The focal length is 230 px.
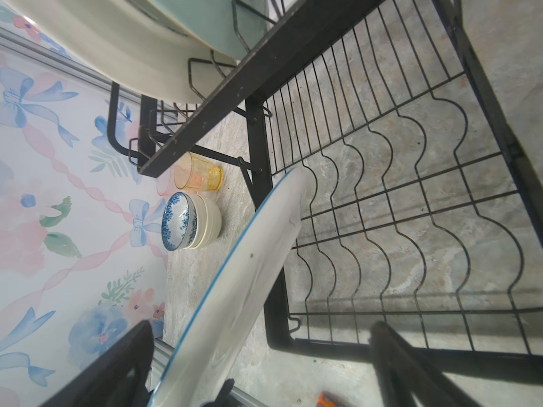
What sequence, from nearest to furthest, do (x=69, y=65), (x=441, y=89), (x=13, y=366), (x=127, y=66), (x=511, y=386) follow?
(x=127, y=66) → (x=511, y=386) → (x=441, y=89) → (x=13, y=366) → (x=69, y=65)

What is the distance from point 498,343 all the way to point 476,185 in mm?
141

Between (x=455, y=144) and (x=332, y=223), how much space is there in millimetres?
166

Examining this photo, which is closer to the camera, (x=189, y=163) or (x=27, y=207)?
(x=189, y=163)

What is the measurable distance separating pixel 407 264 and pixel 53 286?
0.752 m

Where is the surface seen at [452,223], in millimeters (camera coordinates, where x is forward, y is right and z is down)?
(254, 194, 20)

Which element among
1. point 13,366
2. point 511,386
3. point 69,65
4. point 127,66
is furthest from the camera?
point 69,65

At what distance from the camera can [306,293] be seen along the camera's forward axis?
1.175ft

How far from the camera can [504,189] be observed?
0.232 m

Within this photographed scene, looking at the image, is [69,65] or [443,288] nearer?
[443,288]

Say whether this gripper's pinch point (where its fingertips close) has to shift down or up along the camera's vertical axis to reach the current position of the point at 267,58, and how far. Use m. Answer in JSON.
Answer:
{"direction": "up", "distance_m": 0.126}

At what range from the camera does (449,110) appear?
0.879ft

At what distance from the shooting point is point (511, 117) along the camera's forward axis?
235 mm

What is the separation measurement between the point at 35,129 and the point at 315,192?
2.361 feet

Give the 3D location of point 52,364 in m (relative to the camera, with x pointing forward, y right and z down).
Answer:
(0.518, -0.522, 0.360)

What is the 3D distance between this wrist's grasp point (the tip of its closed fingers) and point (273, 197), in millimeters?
57

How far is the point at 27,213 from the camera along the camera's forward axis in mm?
521

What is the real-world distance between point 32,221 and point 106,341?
13.65 inches

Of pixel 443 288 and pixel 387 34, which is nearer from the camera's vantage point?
pixel 443 288

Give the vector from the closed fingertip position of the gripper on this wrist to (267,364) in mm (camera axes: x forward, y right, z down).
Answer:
(298, -2, 208)

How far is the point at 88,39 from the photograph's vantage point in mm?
115

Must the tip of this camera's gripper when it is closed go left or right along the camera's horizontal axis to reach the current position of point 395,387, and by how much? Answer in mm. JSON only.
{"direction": "right", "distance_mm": 48}

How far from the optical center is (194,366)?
94 millimetres

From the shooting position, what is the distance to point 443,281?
0.252 metres

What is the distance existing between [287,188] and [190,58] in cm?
11.1

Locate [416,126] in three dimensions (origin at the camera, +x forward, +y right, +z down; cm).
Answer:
(28.7, 17.6, -8.9)

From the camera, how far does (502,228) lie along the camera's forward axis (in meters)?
0.229
